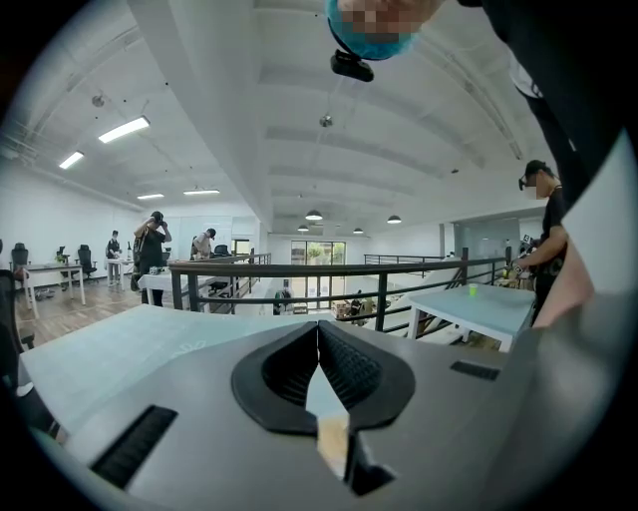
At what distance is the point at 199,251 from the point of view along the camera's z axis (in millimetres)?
2829

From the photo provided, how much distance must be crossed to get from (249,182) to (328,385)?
9.611 feet

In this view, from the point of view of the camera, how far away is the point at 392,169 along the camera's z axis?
12.997 feet

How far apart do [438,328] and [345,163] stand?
167.04 inches

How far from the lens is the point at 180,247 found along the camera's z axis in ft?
14.16

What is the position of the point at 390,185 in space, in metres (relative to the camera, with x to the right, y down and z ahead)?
(2.663, -2.330, 4.860)

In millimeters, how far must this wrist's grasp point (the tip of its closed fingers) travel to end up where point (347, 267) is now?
962

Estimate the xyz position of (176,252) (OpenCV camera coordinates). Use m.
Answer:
(-5.015, 0.084, 4.272)

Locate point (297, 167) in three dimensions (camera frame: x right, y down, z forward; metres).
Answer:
(-0.552, -2.438, 4.098)

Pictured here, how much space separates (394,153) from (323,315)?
14.060ft

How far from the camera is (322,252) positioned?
6.78 meters

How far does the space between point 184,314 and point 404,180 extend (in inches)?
236.48

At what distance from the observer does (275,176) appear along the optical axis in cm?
442.6

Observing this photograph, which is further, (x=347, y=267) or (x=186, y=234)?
(x=186, y=234)

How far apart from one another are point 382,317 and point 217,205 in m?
5.88

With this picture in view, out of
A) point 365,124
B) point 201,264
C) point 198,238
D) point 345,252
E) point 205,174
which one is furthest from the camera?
point 345,252

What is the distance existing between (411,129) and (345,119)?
1.42 meters

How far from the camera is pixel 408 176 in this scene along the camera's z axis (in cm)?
417.5

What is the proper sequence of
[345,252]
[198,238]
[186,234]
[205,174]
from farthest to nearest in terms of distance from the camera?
[345,252]
[186,234]
[205,174]
[198,238]

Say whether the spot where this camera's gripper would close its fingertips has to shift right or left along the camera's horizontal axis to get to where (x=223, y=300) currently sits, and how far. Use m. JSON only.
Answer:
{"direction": "left", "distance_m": 0.611}

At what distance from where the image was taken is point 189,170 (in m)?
3.35

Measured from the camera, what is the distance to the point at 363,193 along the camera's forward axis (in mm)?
5483

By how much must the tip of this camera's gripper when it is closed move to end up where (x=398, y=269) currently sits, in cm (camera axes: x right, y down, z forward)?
(65.8, 11.1, 102.0)

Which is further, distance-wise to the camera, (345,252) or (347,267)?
(345,252)

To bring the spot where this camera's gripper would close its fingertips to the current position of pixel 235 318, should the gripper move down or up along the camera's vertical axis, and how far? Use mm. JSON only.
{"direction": "down", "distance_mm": 299}

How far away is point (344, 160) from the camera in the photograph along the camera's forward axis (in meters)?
3.73

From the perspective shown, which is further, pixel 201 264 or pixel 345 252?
pixel 345 252
